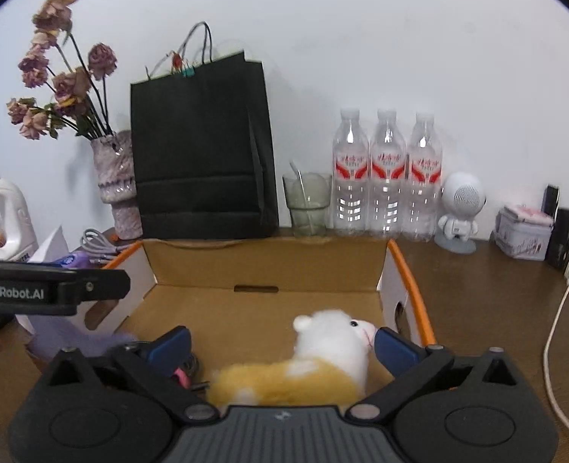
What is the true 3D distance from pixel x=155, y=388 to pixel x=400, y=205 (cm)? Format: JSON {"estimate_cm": 47}
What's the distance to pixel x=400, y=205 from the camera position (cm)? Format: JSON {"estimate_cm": 46}
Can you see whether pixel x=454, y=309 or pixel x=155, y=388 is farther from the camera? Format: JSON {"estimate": "pixel x=454, y=309"}
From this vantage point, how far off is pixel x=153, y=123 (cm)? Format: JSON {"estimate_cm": 45}
